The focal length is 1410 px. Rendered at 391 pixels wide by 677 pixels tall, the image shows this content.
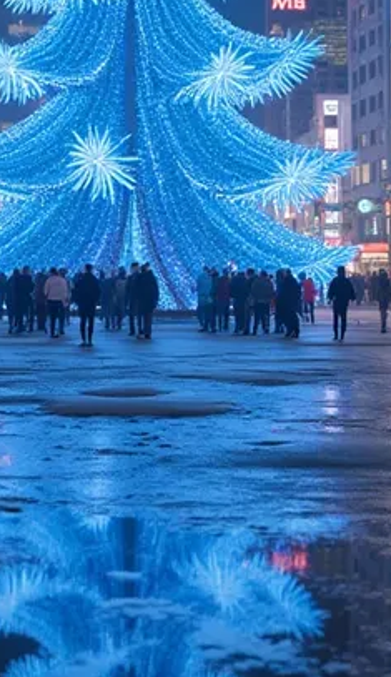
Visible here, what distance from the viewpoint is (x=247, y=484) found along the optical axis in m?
8.18

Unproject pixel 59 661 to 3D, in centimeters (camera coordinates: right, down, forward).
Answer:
(-41, 96, 426)

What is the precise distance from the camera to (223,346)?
26.0 metres

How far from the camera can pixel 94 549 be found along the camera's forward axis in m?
6.14

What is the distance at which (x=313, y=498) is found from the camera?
7672 mm

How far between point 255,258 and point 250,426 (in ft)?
70.0

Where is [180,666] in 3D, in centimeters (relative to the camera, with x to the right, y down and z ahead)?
(-5, 95, 419)

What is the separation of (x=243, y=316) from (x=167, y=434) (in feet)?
72.0

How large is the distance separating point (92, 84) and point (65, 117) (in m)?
1.11

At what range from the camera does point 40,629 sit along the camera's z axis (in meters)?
4.67

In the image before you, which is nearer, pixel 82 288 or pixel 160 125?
pixel 82 288

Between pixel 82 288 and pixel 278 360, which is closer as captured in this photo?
pixel 278 360

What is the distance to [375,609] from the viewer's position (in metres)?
5.05

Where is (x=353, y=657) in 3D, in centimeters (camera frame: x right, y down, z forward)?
(47, 96, 435)

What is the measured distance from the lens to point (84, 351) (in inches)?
927

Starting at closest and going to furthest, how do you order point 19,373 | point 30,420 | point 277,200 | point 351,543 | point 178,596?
point 178,596 → point 351,543 → point 30,420 → point 19,373 → point 277,200

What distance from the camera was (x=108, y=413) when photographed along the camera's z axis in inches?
488

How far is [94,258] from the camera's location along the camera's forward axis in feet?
108

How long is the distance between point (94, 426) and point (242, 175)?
20.7 meters

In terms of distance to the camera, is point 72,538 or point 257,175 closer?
point 72,538

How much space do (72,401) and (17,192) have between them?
18.2 m

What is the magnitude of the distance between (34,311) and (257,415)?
24441 mm

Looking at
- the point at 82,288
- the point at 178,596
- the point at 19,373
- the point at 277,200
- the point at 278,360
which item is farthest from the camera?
the point at 277,200
